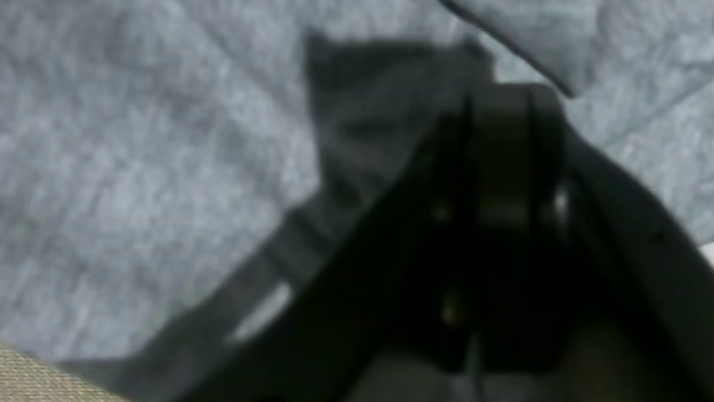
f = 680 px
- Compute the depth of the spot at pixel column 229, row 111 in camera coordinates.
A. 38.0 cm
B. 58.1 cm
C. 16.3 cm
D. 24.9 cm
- C. 16.3 cm
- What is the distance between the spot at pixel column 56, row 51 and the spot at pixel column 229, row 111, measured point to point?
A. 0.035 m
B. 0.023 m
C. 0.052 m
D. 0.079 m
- A. 0.035 m
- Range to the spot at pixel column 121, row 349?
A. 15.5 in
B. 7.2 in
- B. 7.2 in
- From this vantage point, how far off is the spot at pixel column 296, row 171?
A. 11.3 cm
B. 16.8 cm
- B. 16.8 cm
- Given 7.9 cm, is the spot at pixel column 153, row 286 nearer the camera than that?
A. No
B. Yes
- A. No
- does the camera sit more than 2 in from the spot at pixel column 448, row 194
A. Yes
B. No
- A. Yes
